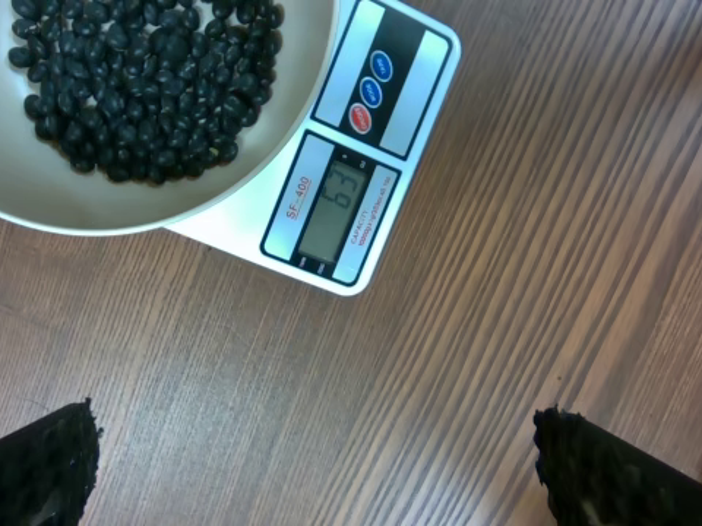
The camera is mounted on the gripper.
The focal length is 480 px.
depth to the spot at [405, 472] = 0.29 metres
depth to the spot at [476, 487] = 0.30 metres
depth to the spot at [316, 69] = 0.17 metres
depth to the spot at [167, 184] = 0.21 metres
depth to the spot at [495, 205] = 0.28 metres
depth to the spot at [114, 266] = 0.26 metres
